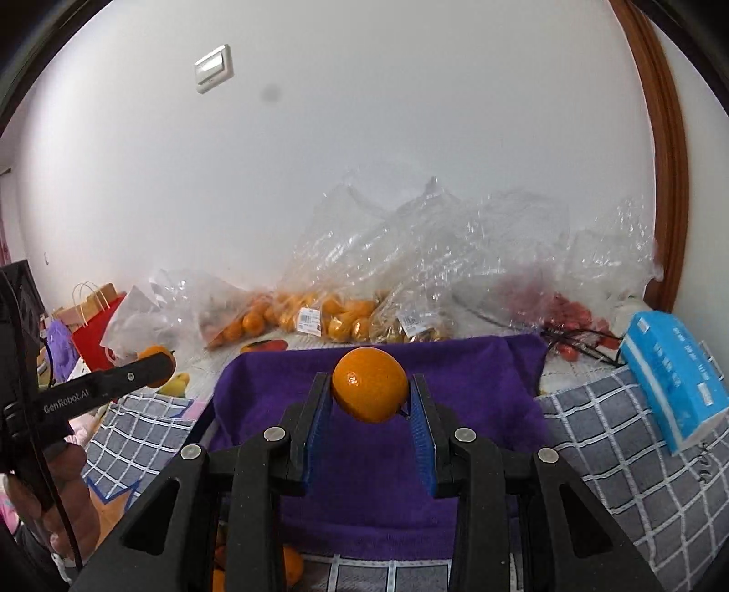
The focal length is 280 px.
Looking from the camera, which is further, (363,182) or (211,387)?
(363,182)

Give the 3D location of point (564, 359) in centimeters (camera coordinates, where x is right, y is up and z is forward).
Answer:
(23.1, -5.8, 27.2)

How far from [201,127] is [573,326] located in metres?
0.685

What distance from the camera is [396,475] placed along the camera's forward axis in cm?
20.4

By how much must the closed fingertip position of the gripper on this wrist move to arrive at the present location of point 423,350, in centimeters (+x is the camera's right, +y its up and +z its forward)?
(5.8, -0.8, 17.5)

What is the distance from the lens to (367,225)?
0.377 metres

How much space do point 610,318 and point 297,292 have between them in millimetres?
478

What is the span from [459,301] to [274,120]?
0.397m

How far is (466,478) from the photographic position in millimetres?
61

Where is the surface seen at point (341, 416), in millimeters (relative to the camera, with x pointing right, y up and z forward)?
(-29, -109, 274)

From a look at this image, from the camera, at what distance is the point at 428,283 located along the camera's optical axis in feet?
1.082

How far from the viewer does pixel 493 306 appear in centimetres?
30.7

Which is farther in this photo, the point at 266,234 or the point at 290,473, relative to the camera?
the point at 266,234

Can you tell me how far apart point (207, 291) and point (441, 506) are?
1.354 ft

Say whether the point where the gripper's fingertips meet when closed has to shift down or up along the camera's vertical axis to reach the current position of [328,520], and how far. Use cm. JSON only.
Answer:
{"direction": "down", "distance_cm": 13.0}

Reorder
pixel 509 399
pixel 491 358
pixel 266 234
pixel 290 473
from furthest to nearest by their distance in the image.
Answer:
pixel 266 234 → pixel 491 358 → pixel 509 399 → pixel 290 473

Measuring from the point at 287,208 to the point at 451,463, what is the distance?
1.495 ft

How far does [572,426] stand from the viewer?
198 millimetres

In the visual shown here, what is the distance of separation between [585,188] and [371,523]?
0.516 metres

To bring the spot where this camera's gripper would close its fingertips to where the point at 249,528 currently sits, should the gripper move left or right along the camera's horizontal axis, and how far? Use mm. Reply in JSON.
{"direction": "left", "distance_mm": 26}

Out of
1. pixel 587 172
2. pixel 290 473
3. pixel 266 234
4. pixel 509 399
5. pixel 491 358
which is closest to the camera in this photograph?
pixel 290 473

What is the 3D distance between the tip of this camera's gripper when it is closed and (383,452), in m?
0.133

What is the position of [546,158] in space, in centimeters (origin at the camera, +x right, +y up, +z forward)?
(26.4, 22.9, 31.6)

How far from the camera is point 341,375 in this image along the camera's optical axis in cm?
11.0

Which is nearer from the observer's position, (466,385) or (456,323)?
(466,385)

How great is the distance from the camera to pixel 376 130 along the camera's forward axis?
351 millimetres

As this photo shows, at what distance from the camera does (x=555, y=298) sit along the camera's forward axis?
321mm
